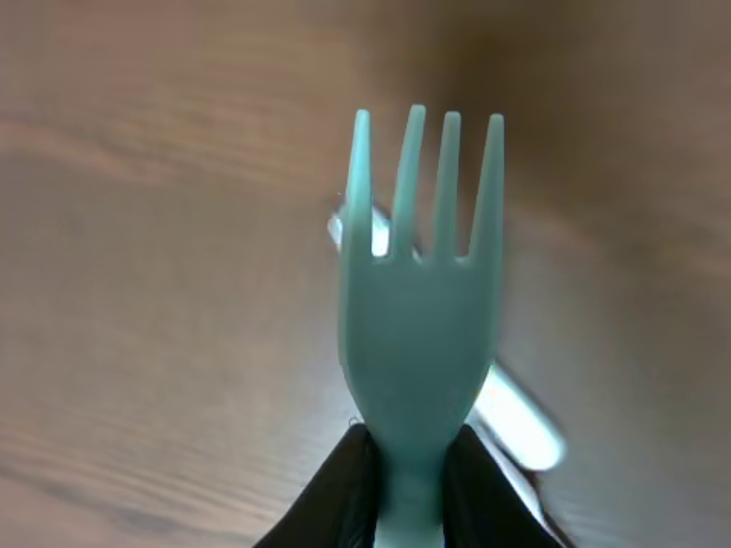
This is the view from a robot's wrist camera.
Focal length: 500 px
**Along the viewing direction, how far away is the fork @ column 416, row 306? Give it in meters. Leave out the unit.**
0.083

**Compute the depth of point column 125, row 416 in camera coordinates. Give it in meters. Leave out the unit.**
0.289

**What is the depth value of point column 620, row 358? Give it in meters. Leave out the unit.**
0.225

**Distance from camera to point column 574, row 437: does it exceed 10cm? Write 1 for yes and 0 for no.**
1

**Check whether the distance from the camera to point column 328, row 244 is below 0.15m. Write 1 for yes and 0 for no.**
0

